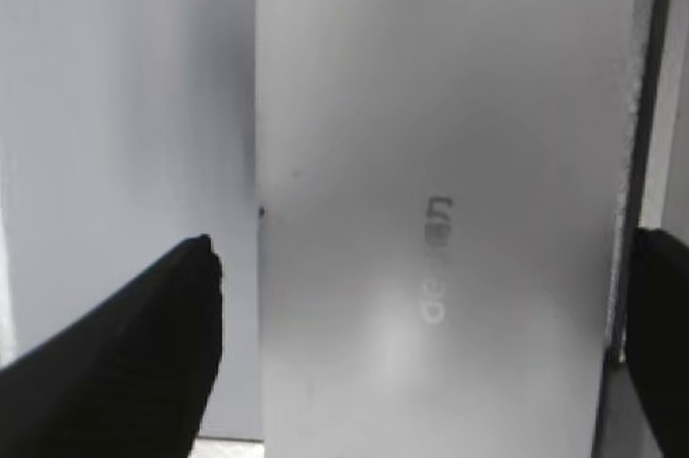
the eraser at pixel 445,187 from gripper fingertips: 17 millimeters
